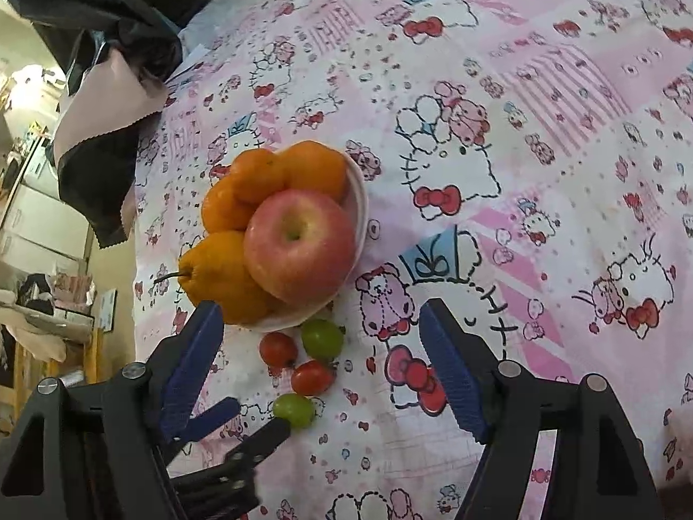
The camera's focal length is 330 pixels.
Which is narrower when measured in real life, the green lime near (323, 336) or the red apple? green lime
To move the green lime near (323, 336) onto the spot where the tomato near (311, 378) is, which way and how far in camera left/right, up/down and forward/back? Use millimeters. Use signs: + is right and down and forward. -9, +32, -11
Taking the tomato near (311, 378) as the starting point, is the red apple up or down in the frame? up
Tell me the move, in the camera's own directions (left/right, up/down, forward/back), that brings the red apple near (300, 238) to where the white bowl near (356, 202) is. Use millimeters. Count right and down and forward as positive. +45, -27, +66
